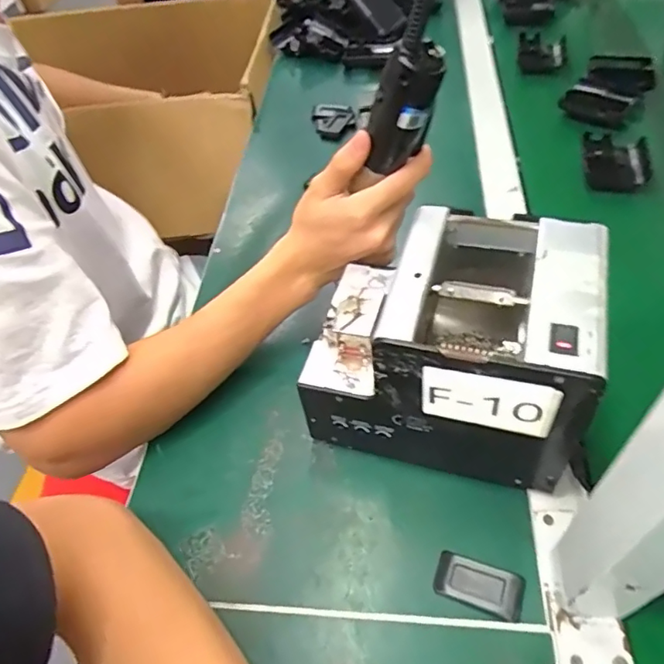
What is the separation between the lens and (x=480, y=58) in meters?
0.83

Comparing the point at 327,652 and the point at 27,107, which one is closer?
the point at 327,652

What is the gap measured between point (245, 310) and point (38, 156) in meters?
0.20

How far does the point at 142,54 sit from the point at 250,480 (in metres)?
0.97

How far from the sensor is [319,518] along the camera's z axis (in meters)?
0.39

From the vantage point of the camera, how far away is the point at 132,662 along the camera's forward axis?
29.1 cm

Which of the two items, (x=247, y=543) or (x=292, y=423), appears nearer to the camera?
(x=247, y=543)

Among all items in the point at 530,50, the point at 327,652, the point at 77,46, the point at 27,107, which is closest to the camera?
the point at 327,652

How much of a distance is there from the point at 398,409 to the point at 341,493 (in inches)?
3.66

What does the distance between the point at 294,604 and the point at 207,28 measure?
3.399 feet

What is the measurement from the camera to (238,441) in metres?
0.43

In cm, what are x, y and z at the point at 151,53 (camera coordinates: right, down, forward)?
(-35.7, -55.0, 106.6)

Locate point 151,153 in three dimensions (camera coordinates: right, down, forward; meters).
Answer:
(-0.250, -0.247, 0.746)

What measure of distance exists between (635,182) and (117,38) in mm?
926

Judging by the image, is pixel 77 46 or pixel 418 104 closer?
pixel 418 104

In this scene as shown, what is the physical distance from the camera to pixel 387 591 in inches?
14.01

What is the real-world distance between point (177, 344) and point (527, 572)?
29.6cm

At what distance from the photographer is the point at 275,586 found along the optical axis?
14.35 inches

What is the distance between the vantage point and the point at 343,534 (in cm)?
38.2

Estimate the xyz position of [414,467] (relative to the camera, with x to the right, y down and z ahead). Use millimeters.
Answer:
(62, 102, 404)

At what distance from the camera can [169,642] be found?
0.30 meters

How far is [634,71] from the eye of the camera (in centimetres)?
69.9

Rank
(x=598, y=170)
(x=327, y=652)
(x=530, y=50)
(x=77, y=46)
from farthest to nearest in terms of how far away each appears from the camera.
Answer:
(x=77, y=46)
(x=530, y=50)
(x=598, y=170)
(x=327, y=652)
